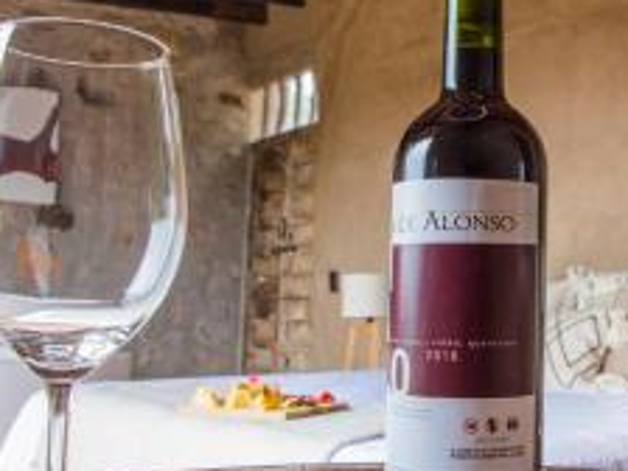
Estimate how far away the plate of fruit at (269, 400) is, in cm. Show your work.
Edges: (194, 394), (348, 405)
Actual size ≈ 29.2 cm
Size in the image = √((348 − 194)² + (405 − 394)²) = 154 px
Focal length ≈ 960 px
Depth = focal length × actual size / size in the image = 960 × 29.2 / 154 = 182.0 cm
